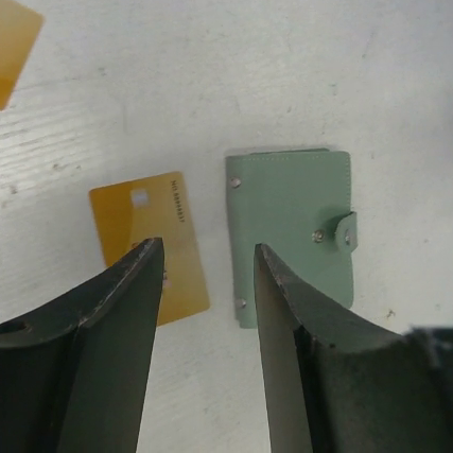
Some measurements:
Input: If I jog the gripper right, will it be heading away from the card holder at (290, 195)? Return a boolean.
Output: false
Input: So if the arm pushes the gripper 4cm forward, do the fingertips end up past the card holder at (290, 195) or not? Return a boolean.
Output: false
